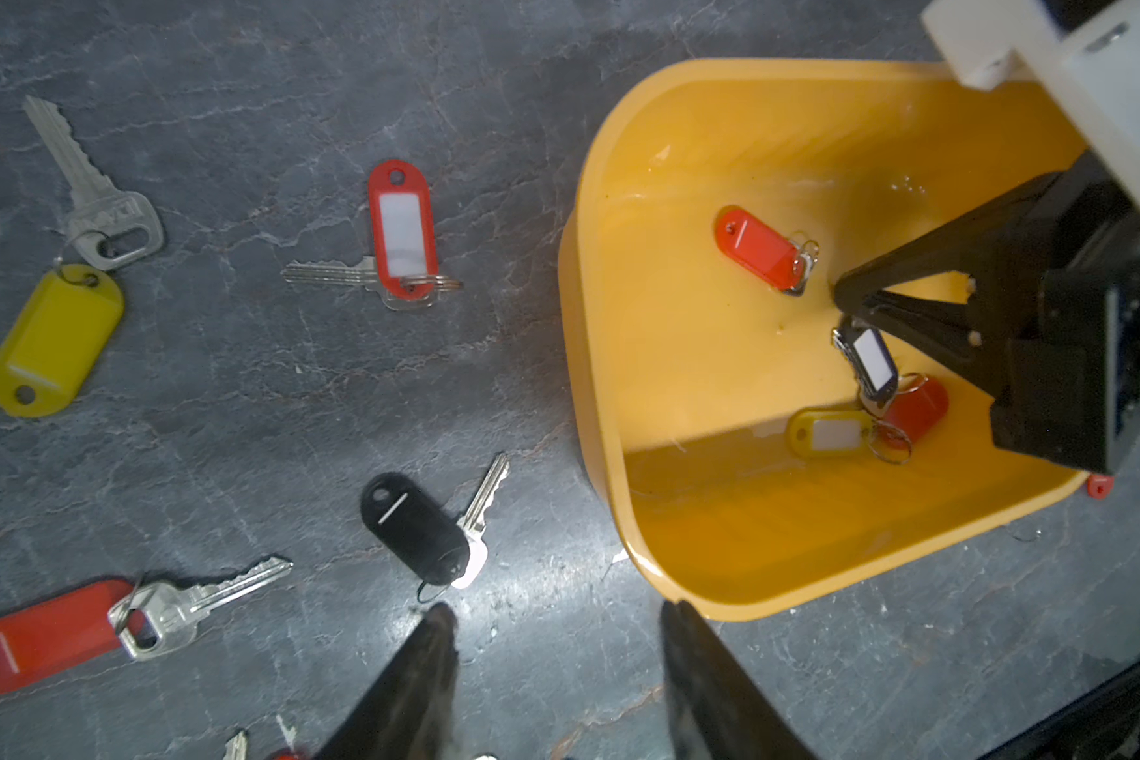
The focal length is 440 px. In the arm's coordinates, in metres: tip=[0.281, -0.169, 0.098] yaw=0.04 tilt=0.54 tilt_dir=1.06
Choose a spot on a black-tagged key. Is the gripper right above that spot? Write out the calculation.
Black-tagged key: at (404, 517)
Where the gripper would land: (493, 498)
Error right in the image: about -0.035 m
Error up in the image: about -0.004 m
Image right, in the arm's axes = (cos(yaw), sin(yaw)) = (cos(0.04), sin(0.04)) = (0.999, 0.040)
Image up, in the arm's axes = (-sin(yaw), cos(yaw)) = (-0.040, 0.999)
Move = error right * image right + error up * image up = -0.035 * (0.999, 0.040) + (-0.004) * (-0.040, 0.999) = (-0.035, -0.005) m
New position = tip + move = (0.281, -0.169) + (-0.035, -0.005) = (0.246, -0.174) m
Length of the move = sqrt((-0.035)^2 + (-0.005)^2) = 0.035 m
Lined up (within 0.02 m)? 0.035 >= 0.02, so no
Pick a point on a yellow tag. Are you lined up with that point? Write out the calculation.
Yellow tag: at (825, 432)
Where the gripper would land: (493, 498)
Error right in the image: about 0.167 m
Error up in the image: about 0.018 m
Image right, in the arm's axes = (cos(yaw), sin(yaw)) = (cos(0.04), sin(0.04)) = (0.999, 0.040)
Image up, in the arm's axes = (-sin(yaw), cos(yaw)) = (-0.040, 0.999)
Move = error right * image right + error up * image up = 0.167 * (0.999, 0.040) + 0.018 * (-0.040, 0.999) = (0.166, 0.025) m
New position = tip + move = (0.281, -0.169) + (0.166, 0.025) = (0.447, -0.144) m
Length of the move = sqrt(0.166^2 + 0.025^2) = 0.168 m
Lined up (within 0.02 m)? 0.168 >= 0.02, so no
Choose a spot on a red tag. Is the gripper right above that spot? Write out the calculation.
Red tag: at (400, 204)
Where the gripper would land: (493, 498)
Error right in the image: about -0.035 m
Error up in the image: about 0.109 m
Image right, in the arm's axes = (cos(yaw), sin(yaw)) = (cos(0.04), sin(0.04)) = (0.999, 0.040)
Image up, in the arm's axes = (-sin(yaw), cos(yaw)) = (-0.040, 0.999)
Move = error right * image right + error up * image up = -0.035 * (0.999, 0.040) + 0.109 * (-0.040, 0.999) = (-0.039, 0.107) m
New position = tip + move = (0.281, -0.169) + (-0.039, 0.107) = (0.242, -0.062) m
Length of the move = sqrt((-0.039)^2 + 0.107^2) = 0.114 m
Lined up (within 0.02 m)? 0.114 >= 0.02, so no
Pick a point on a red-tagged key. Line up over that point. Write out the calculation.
Red-tagged key: at (52, 636)
Where the gripper would land: (493, 498)
Error right in the image: about -0.143 m
Error up in the image: about -0.030 m
Image right, in the arm's axes = (cos(yaw), sin(yaw)) = (cos(0.04), sin(0.04)) = (0.999, 0.040)
Image up, in the arm's axes = (-sin(yaw), cos(yaw)) = (-0.040, 0.999)
Move = error right * image right + error up * image up = -0.143 * (0.999, 0.040) + (-0.030) * (-0.040, 0.999) = (-0.142, -0.036) m
New position = tip + move = (0.281, -0.169) + (-0.142, -0.036) = (0.139, -0.205) m
Length of the move = sqrt((-0.142)^2 + (-0.036)^2) = 0.146 m
Lined up before the move (within 0.02 m)? 0.146 >= 0.02, so no
